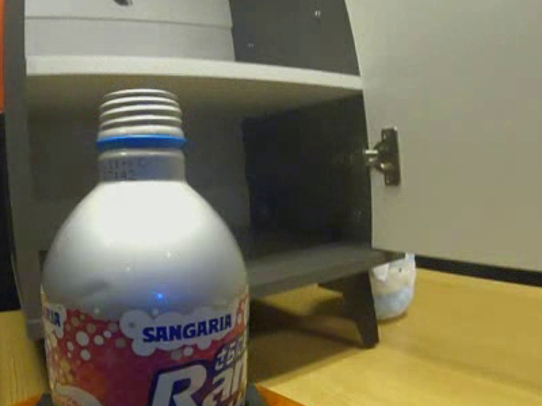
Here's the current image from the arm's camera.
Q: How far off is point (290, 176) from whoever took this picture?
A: 57.0 cm from the camera.
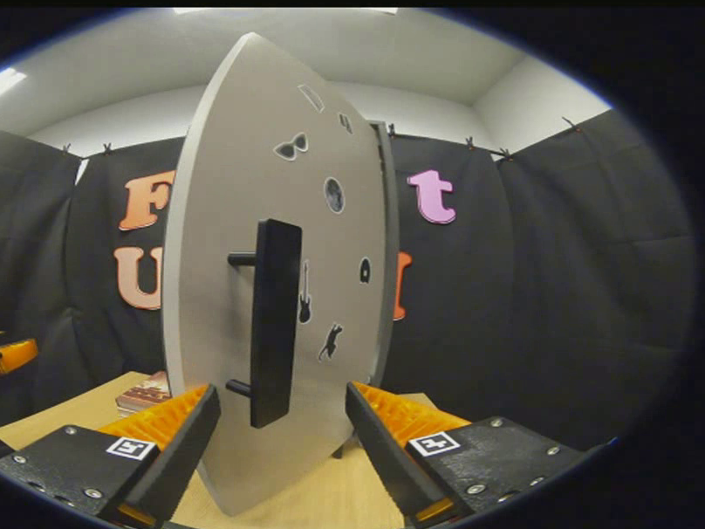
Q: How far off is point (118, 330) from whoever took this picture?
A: 83.3 cm from the camera.
